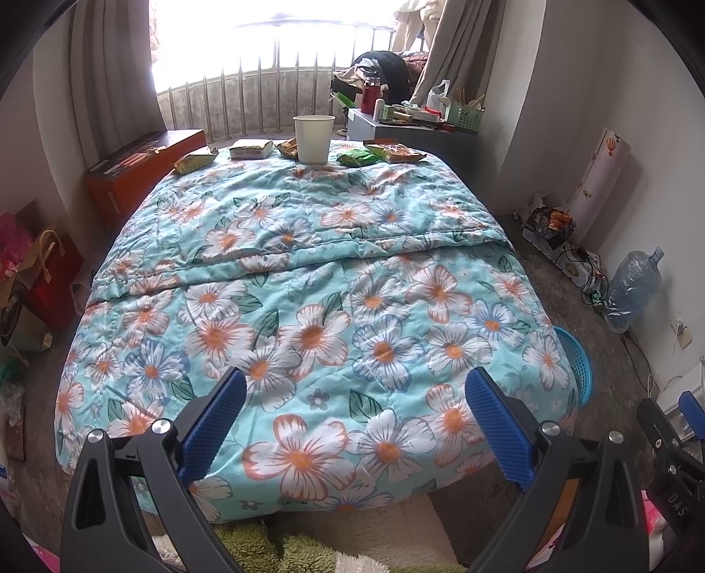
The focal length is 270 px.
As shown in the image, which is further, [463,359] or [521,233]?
[521,233]

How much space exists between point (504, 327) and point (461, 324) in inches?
2.03

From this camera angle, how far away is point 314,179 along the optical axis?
1.282ft

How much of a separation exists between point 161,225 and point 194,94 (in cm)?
211.2

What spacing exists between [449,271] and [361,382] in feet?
0.56

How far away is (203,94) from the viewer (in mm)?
1447

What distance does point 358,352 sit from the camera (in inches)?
8.97

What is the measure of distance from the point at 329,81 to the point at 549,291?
2.14 m

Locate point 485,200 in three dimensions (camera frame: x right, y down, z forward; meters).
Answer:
(0.724, -0.526, 1.291)

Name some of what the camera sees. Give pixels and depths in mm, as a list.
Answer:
- orange wrapper [397, 152]: 467 mm
- yellow wrapper [194, 161]: 406 mm
- flat pale packet [251, 149]: 428 mm
- green wrapper [358, 158]: 433 mm
- bed [309, 265]: 287 mm
- white paper cup [314, 139]: 391 mm

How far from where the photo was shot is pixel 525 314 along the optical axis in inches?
10.45

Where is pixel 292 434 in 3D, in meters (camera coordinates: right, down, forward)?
(-0.044, 0.100, 0.175)

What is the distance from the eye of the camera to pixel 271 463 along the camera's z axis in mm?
158

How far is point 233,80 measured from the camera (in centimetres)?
144.7

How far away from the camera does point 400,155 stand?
45.7 cm

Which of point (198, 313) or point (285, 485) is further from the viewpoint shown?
point (198, 313)

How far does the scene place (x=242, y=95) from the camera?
1578 millimetres
